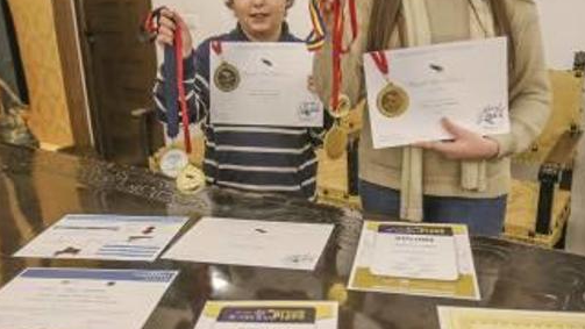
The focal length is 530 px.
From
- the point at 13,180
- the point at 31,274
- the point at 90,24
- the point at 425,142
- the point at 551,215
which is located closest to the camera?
the point at 31,274

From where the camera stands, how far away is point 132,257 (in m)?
0.93

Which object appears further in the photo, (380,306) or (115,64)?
(115,64)

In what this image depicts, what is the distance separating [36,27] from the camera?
425cm

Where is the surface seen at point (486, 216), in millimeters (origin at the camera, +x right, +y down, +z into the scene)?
(462, 124, 1233)

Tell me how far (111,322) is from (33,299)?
0.51 ft

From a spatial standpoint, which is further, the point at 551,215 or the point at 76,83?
the point at 76,83

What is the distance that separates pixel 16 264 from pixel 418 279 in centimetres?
67

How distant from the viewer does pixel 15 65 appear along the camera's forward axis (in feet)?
12.9

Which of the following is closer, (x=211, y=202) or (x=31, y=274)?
(x=31, y=274)

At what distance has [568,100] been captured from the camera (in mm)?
2152

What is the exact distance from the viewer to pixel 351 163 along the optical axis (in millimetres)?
2132

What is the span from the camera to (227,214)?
110cm

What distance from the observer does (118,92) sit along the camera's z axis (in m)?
4.14

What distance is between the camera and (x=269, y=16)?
1.35m

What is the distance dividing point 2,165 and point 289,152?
79 centimetres

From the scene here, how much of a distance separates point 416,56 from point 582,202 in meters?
1.74

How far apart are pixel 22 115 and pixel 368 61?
13.1 feet

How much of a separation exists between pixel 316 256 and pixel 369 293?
5.7 inches

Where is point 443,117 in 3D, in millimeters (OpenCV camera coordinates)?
(319, -98, 1096)

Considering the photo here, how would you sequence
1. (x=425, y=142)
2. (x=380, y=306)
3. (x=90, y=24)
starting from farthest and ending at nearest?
(x=90, y=24) → (x=425, y=142) → (x=380, y=306)

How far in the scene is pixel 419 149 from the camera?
1172mm

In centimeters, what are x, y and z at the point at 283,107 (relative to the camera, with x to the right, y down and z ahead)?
(-2, -15, 135)
